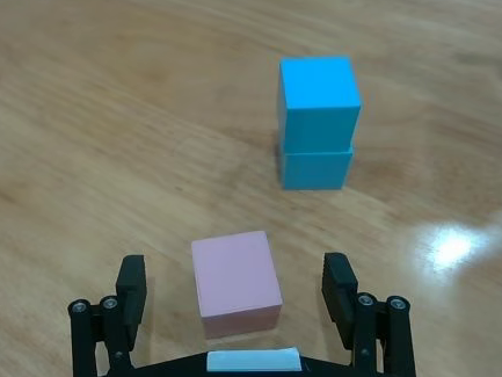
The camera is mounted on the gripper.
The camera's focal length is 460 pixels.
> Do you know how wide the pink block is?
29 mm
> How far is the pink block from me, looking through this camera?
167 mm
